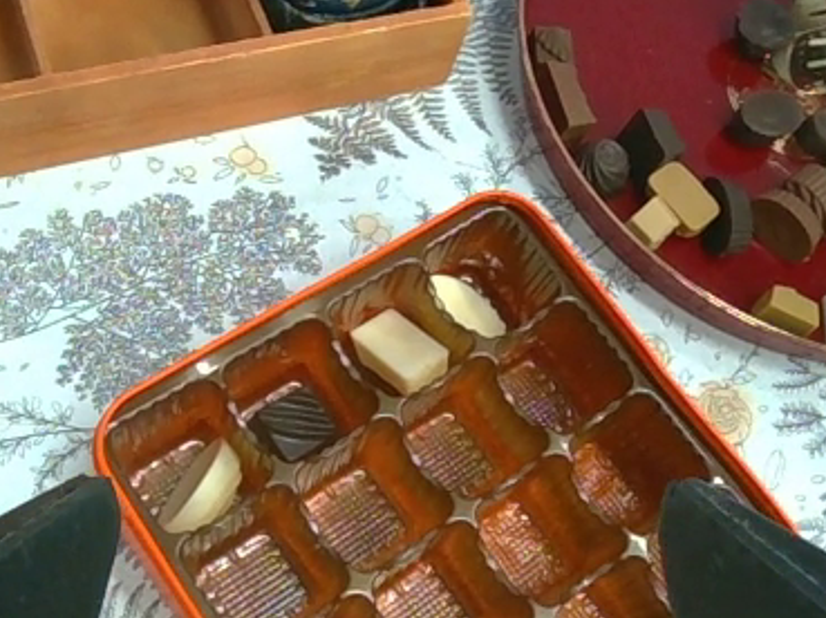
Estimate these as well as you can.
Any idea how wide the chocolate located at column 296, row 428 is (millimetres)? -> Approx. 26 mm
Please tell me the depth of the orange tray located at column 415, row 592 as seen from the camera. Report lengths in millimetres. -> Approx. 343 mm
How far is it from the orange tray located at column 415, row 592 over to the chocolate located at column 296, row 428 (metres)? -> Approx. 0.072 m
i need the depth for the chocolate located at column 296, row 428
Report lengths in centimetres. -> Approx. 34.8 cm
